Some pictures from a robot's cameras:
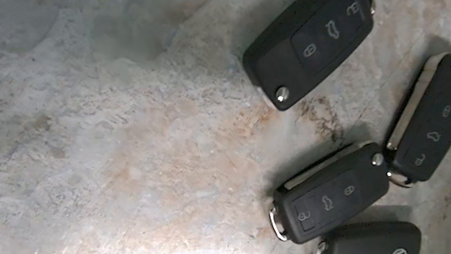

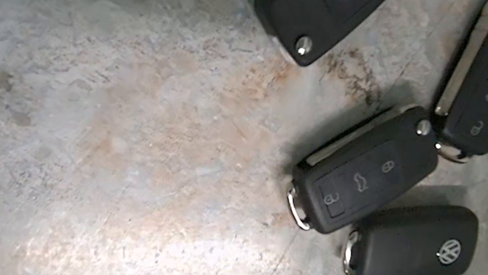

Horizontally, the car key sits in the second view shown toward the right.
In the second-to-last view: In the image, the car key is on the right.
